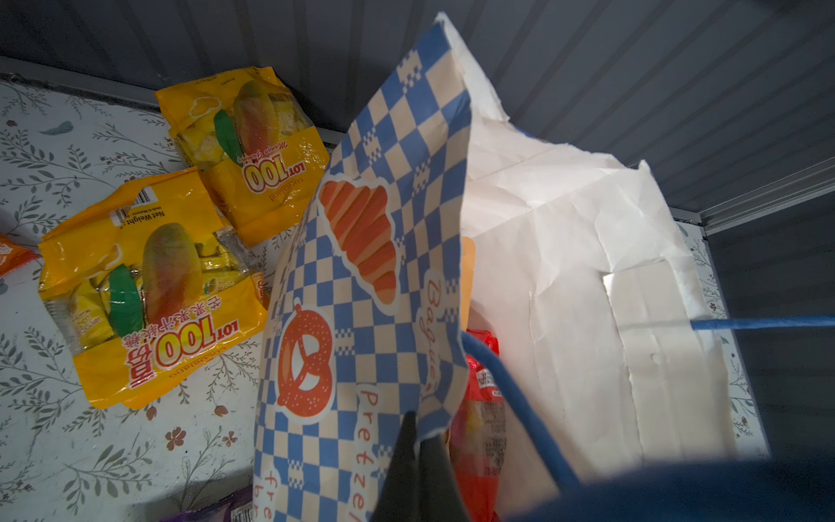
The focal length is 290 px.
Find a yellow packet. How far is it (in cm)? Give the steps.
Position in the image: (120, 254)
Opposite edges: (93, 205), (196, 368)
Apparent size = √((196 - 93)² + (368 - 205)²) = 193 px
Real size ≈ 16.1 cm
Distance from the camera = focal length × real size / apparent size = 290 × 16.1 / 193 = 24.2 cm
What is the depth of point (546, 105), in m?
0.39
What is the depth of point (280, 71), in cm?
35.6
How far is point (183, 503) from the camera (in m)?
0.26
